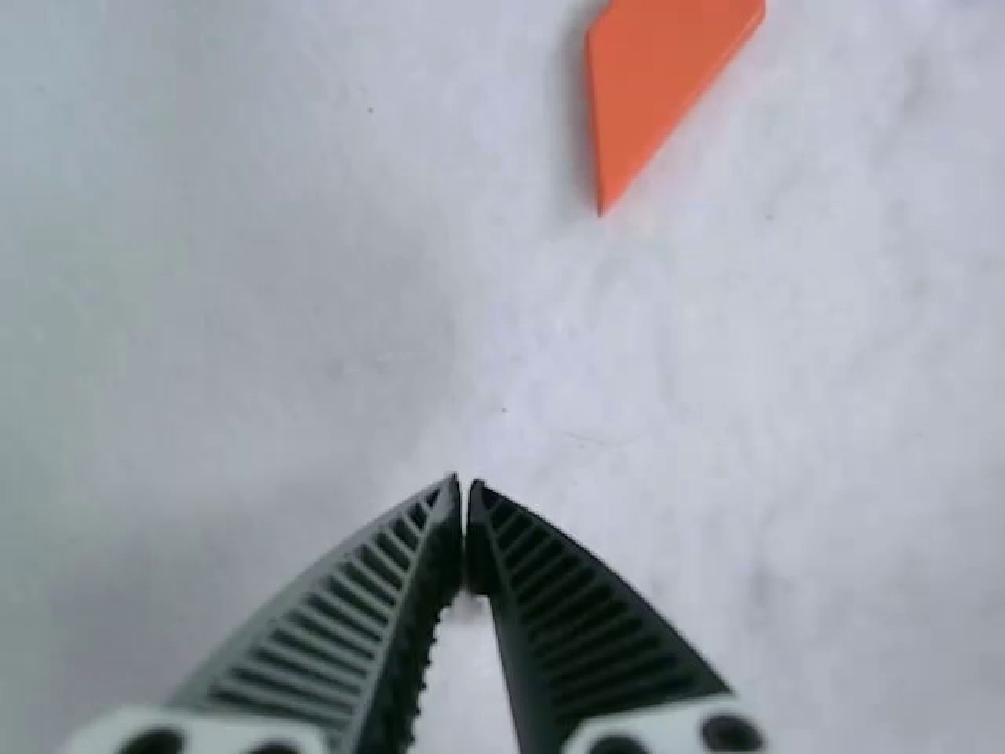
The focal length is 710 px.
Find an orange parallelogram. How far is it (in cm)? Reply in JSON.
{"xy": [666, 79], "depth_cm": 13.5}
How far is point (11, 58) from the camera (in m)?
0.155
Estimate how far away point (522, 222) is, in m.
0.149
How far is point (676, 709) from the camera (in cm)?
7.6
